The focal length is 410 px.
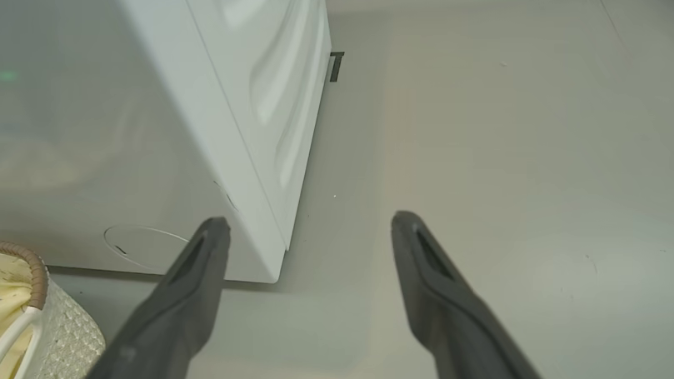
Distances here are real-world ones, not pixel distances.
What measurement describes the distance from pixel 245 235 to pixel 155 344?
27.2 centimetres

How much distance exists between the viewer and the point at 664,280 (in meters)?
0.413

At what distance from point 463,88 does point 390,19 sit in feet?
0.743

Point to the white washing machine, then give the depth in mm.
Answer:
(131,83), 215 mm

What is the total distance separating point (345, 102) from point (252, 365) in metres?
0.382

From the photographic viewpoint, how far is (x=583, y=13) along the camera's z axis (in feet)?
2.242

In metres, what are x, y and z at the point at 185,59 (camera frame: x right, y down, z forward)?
(-0.085, -0.073, 0.227)

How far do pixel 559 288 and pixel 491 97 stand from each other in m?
0.284

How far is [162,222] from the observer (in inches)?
13.45

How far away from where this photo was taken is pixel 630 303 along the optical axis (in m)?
0.404

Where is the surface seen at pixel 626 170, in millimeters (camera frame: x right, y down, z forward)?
(331, -22, 493)

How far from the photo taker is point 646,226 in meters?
0.449

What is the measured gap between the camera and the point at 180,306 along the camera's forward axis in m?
0.084

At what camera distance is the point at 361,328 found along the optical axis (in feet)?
1.374

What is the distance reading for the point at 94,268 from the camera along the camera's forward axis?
0.452 m

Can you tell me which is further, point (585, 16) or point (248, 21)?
point (585, 16)

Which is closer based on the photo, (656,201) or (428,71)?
(656,201)

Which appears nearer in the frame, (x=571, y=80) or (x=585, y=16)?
(x=571, y=80)
